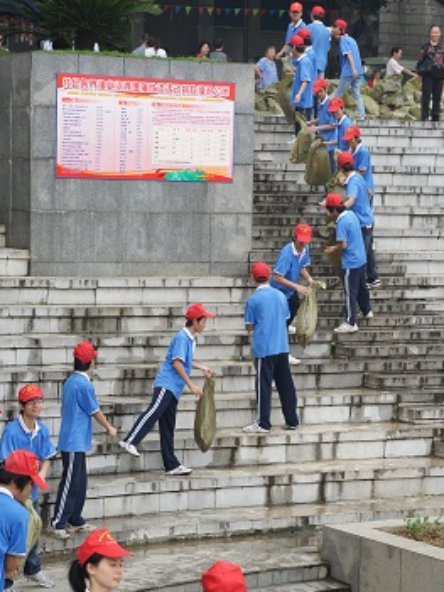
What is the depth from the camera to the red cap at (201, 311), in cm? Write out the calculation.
Edges: (185, 317), (214, 313)
Real span across the line of sight ≈ 28.0 cm
Apparent span = √((214 − 185)² + (317 − 313)²) = 29 px
Focal length ≈ 1940 px
Depth = focal length × real span ÷ apparent span = 1940 × 28.0 ÷ 29 = 1873.1 cm
